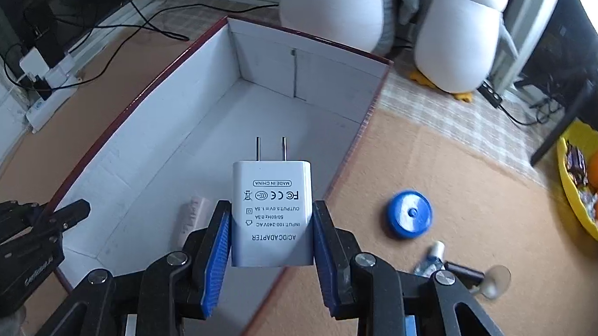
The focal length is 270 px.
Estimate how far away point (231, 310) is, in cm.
20.7
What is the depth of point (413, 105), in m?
0.33
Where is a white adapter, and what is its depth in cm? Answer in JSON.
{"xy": [272, 193], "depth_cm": 11.2}
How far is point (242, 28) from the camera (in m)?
0.29
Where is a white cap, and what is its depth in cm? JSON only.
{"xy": [437, 248], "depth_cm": 21.0}
